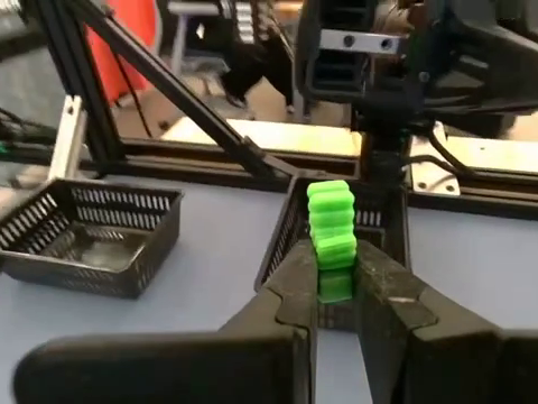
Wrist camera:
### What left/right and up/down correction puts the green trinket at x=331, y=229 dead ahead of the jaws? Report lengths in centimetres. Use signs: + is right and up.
[-0.1, 1.4]

